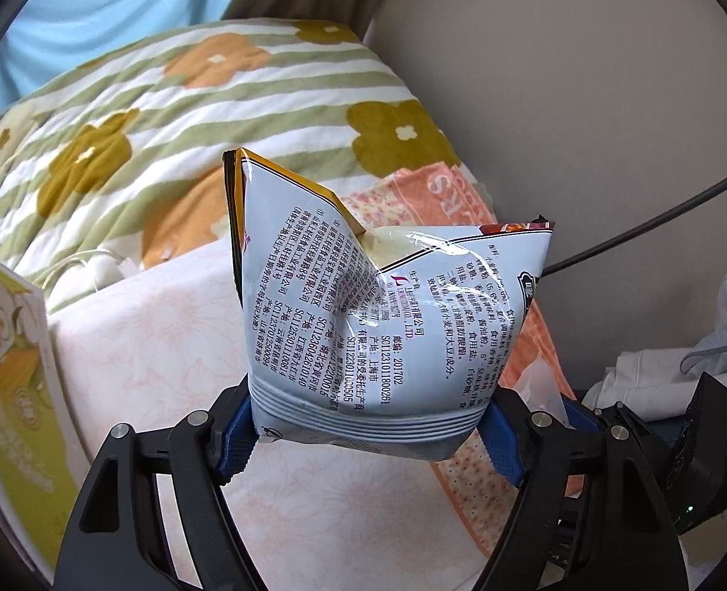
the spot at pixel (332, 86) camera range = 0.56 meters
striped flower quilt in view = true
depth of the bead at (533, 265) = bead not visible
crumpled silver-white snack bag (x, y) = (371, 301)
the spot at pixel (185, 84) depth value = 0.43 meters
